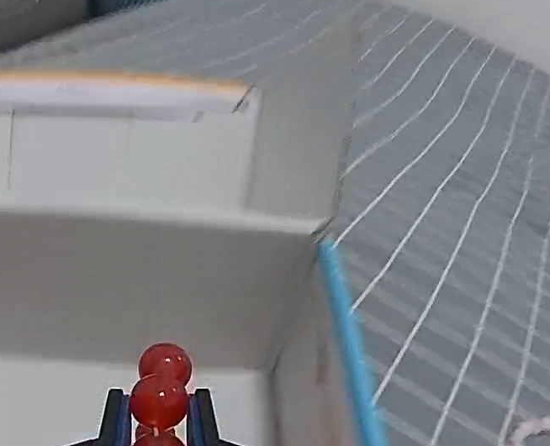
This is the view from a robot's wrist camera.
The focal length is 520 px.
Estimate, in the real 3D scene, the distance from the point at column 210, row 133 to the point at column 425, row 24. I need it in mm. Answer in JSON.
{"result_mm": 803}

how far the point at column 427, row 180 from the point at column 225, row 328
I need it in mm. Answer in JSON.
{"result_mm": 412}

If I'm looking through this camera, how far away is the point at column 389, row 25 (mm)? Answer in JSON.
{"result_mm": 1032}

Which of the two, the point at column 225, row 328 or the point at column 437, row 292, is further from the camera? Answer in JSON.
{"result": "point at column 437, row 292"}

